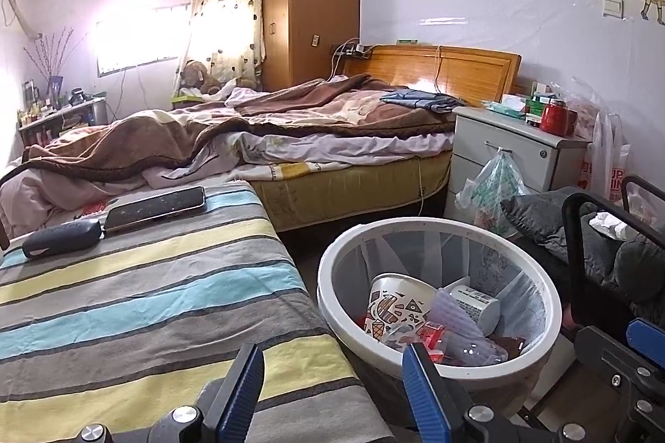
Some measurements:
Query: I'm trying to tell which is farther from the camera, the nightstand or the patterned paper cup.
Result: The nightstand.
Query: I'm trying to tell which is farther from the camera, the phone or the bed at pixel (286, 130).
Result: The bed.
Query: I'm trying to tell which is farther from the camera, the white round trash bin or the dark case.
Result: The dark case.
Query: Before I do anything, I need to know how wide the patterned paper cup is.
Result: 2.2in.
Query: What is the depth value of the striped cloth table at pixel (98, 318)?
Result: 9.8in.
